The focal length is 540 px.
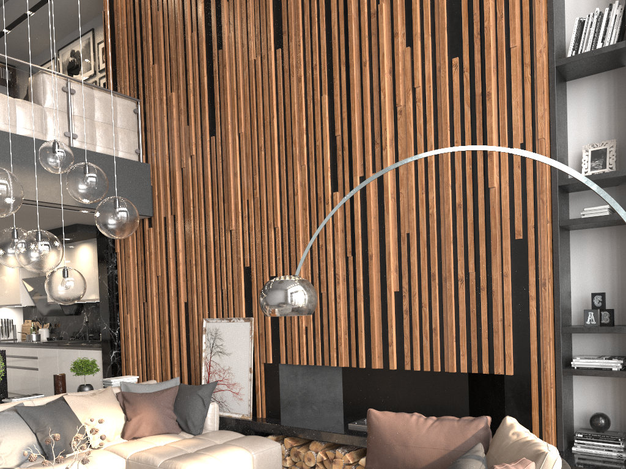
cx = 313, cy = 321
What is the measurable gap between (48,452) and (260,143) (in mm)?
3297

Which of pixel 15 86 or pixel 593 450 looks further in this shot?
pixel 15 86

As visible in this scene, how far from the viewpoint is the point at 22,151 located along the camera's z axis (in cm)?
503

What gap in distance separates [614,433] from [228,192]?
13.2 feet

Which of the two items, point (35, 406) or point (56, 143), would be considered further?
point (35, 406)

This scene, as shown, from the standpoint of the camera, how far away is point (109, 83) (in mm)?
6561

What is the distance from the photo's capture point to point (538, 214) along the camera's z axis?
364cm

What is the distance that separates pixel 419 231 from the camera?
4184 millimetres

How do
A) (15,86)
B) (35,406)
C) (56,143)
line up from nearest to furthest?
(56,143) → (35,406) → (15,86)

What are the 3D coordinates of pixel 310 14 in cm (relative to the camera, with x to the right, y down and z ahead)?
(-2, -271, 473)

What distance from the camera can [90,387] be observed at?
542 centimetres

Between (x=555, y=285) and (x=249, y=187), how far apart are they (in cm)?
296

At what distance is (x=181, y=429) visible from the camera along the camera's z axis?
16.8 feet

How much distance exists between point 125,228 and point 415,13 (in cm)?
281

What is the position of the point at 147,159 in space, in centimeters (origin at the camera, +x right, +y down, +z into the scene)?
(-192, -189, 622)

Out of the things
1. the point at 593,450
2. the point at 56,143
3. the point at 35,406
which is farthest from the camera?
the point at 35,406

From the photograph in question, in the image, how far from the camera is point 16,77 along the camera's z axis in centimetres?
507

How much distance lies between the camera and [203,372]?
566 cm

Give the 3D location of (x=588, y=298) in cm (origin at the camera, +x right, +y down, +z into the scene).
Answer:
(202, -17, 392)

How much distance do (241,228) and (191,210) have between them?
30.2 inches

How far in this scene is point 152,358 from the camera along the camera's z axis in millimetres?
6295

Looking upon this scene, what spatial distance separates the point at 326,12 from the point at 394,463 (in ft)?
12.6
